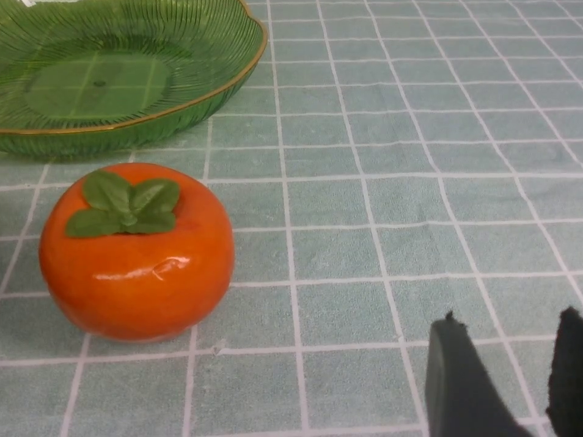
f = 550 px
[request] Give me the width of the persimmon located at (137, 243), please. Report lengths in cm.
[reply] 8.0 cm
[request] Of the green plate and the persimmon located at (137, 243), which is a longer way from the camera?
[reply] the green plate
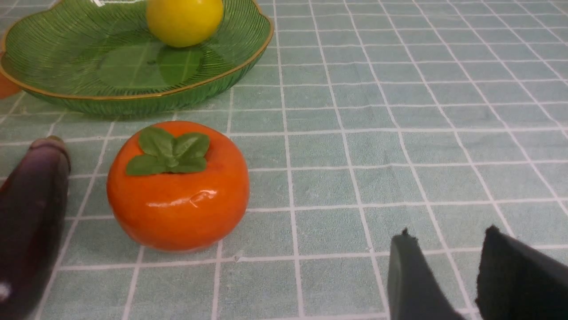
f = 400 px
[request] Of the eggplant located at (34, 187) and the persimmon located at (178, 187), which is a longer way from the camera?
[reply] the eggplant
